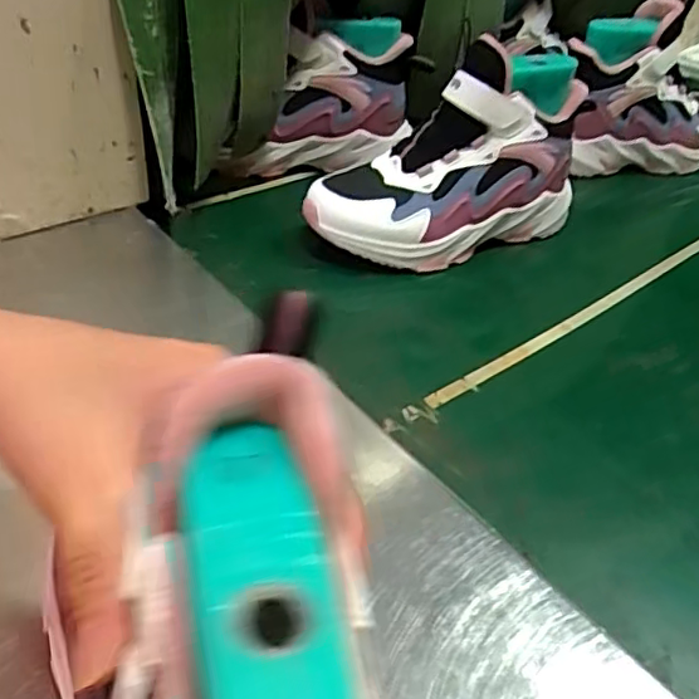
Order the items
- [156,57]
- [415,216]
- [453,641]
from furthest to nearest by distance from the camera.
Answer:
1. [415,216]
2. [156,57]
3. [453,641]

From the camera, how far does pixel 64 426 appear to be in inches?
8.79

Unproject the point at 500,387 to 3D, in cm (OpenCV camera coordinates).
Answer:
(10.3, 2.6, 49.6)

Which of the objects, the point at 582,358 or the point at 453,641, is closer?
the point at 453,641

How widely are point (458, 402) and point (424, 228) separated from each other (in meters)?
0.168

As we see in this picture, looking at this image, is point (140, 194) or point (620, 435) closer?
point (620, 435)

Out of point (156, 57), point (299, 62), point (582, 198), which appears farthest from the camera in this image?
point (582, 198)

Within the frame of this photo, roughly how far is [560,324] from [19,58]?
42.1 centimetres

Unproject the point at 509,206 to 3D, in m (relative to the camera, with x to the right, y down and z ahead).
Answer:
(0.136, -0.121, 0.619)

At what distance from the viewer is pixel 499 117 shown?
580mm

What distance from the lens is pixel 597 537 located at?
40.5 centimetres

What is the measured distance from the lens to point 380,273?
59.2 centimetres

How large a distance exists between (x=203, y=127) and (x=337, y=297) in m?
0.176

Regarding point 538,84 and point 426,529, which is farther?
point 538,84

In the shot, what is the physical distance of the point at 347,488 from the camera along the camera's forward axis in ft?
0.605

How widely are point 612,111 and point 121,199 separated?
0.494 metres

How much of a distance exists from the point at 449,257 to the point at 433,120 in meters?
0.112

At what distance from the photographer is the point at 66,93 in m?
0.504

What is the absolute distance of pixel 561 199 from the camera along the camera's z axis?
65.2 centimetres

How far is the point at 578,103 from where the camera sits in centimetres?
61.6

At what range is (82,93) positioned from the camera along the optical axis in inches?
20.12

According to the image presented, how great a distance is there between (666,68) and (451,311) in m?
0.350

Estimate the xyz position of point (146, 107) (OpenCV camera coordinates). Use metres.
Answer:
(-0.146, -0.174, 0.523)
